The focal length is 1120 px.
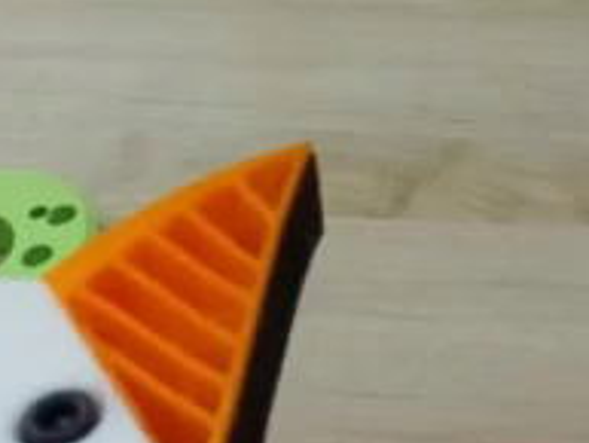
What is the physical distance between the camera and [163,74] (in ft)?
1.631

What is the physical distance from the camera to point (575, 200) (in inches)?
15.72

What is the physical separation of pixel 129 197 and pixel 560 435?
0.192m

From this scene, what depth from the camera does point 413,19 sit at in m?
0.499

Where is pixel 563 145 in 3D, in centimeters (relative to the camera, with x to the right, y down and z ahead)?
(10.2, -2.9, 42.1)

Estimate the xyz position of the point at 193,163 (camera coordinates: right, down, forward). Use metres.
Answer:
(-0.037, -0.023, 0.451)

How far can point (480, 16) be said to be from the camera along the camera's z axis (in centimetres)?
49.3

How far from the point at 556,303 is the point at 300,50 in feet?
0.603

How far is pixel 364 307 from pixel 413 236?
3.5 cm

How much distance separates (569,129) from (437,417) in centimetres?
14.0

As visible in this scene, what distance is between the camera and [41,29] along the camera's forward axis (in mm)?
538

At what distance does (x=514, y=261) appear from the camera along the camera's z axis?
38.4 centimetres

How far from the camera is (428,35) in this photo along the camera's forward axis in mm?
489

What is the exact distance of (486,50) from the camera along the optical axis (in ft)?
1.552

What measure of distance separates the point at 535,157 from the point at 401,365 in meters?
0.106

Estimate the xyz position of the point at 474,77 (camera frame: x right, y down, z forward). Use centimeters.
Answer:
(7.4, -5.9, 46.0)

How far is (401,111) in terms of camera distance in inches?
17.84
